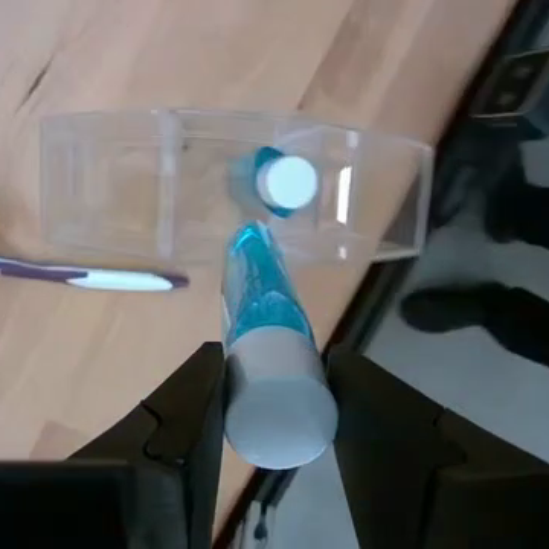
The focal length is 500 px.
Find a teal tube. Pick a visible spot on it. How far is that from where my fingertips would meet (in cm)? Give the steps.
Where the fingertips would meet: pixel (274, 365), depth ≈ 11.0 cm
Teal tube: pixel (264, 311), depth ≈ 11.4 cm
Ahead = object depth − fingertip depth = 11.4 − 11.0 = 0.4 cm
Right of the fingertips ≈ -0.2 cm
Down from the fingertips ≈ -1.2 cm
Straight-line distance = √(ahead² + right² + down²) = √(0.4² + (-0.2)² + (-1.2)²) = 1.3 cm
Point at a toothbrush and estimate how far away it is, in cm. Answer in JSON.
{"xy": [12, 269], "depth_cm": 28.1}
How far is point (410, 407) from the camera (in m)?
0.075
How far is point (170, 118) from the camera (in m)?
0.288
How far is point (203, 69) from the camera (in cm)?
28.7
